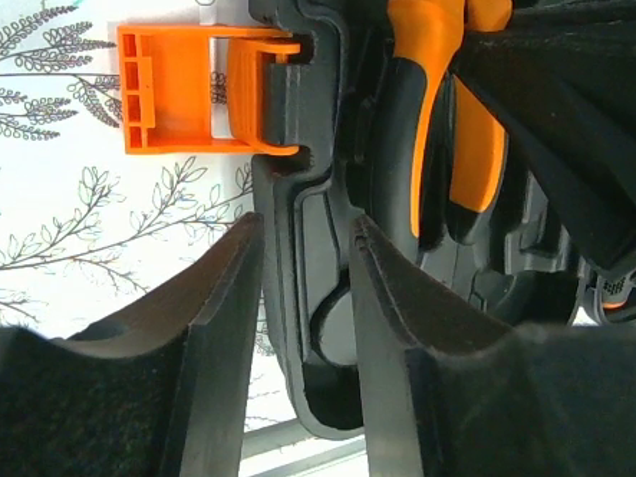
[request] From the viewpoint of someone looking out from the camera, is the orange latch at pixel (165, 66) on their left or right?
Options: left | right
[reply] left
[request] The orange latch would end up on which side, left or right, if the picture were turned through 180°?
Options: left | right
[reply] right
